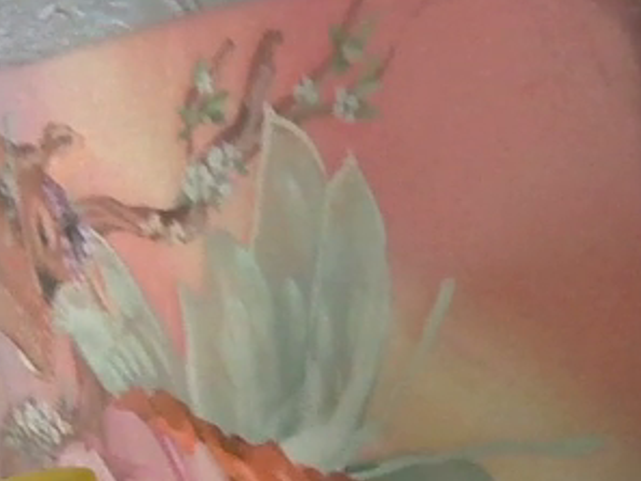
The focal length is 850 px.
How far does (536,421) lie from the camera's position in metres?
0.078

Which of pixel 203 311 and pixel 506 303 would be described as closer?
pixel 506 303

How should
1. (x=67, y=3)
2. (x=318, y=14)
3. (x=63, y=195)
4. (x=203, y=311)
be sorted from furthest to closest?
1. (x=67, y=3)
2. (x=63, y=195)
3. (x=203, y=311)
4. (x=318, y=14)

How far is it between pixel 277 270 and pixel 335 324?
0.011 meters

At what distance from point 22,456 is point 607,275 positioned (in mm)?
147

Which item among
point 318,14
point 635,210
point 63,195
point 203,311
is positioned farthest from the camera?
point 63,195

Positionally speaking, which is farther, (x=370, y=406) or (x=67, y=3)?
(x=67, y=3)

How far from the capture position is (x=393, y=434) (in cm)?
9.3

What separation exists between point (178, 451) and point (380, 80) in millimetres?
71

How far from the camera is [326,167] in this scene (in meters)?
0.092

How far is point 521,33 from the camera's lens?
71 mm

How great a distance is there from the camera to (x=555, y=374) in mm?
75

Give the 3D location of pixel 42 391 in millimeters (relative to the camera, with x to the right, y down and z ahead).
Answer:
(-50, 28, 167)

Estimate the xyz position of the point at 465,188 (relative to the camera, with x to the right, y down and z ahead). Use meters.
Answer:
(0.014, -0.005, 0.079)

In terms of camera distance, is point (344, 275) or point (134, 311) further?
point (134, 311)

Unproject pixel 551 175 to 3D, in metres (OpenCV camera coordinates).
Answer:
(0.020, -0.006, 0.072)

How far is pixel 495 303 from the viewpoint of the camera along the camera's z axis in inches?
3.10

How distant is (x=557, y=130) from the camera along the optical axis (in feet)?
0.231

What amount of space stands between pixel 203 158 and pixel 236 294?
18 mm

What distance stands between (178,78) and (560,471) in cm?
6.7

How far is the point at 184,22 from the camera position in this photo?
0.109 meters

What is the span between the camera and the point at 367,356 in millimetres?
94

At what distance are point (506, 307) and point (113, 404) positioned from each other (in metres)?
0.086
